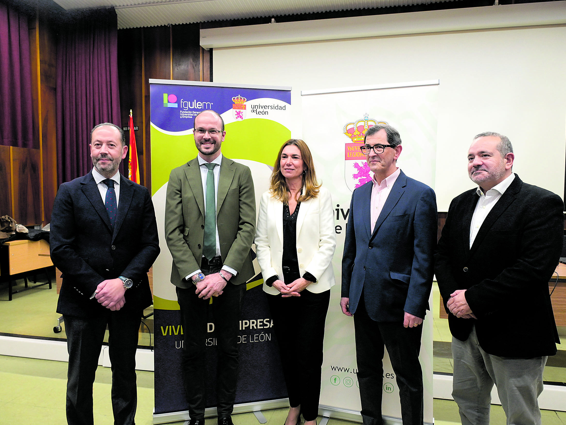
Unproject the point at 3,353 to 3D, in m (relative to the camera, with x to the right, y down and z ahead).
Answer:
(-2.65, 1.34, 3.37)

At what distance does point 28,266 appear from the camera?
17.0 ft

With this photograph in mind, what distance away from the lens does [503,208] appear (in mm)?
1517

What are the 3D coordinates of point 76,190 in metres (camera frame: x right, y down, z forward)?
(-1.12, -0.12, 1.91)

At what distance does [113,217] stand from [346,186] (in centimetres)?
148

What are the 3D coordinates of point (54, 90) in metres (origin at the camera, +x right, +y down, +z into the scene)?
(-3.95, -2.12, 6.12)

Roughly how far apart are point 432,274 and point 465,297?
12.0 inches

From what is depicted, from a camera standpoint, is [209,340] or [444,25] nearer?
[209,340]

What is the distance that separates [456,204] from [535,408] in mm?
985

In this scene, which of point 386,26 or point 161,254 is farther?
point 386,26

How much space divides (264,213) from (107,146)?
975 millimetres

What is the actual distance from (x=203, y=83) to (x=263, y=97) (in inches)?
16.9

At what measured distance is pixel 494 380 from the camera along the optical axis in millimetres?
1606

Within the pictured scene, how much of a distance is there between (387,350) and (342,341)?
556 millimetres

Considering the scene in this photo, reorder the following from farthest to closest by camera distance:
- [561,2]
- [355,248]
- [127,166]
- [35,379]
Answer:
[127,166]
[561,2]
[35,379]
[355,248]

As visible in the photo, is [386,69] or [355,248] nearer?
[355,248]

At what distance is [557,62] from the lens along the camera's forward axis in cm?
470

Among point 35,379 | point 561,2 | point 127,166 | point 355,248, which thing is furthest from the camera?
point 127,166

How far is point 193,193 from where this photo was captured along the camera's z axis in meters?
2.14

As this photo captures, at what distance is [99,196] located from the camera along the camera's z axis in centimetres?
193

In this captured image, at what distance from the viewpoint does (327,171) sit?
244 centimetres

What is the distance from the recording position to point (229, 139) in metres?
2.50

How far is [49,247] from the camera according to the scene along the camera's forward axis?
515 cm
